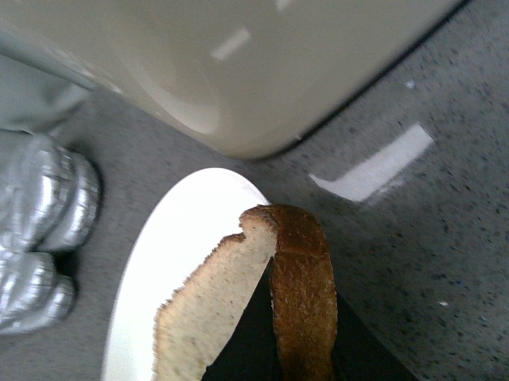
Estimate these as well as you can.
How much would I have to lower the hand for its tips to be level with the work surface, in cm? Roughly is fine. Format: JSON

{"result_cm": 8}

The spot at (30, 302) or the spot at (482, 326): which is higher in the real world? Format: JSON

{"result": "spot at (30, 302)"}

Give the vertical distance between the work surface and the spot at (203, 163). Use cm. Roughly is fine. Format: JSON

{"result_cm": 0}

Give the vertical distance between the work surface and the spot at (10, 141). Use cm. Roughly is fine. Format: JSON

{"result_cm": 4}

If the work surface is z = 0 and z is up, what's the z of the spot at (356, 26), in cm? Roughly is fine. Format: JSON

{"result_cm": 5}

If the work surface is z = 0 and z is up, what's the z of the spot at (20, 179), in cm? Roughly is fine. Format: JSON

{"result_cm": 5}

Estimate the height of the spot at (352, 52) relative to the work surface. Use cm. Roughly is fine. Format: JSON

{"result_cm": 4}

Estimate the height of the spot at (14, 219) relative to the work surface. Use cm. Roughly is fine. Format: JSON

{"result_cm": 4}

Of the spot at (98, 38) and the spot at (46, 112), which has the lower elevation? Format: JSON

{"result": "spot at (46, 112)"}

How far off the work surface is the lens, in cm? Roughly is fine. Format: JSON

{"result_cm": 17}

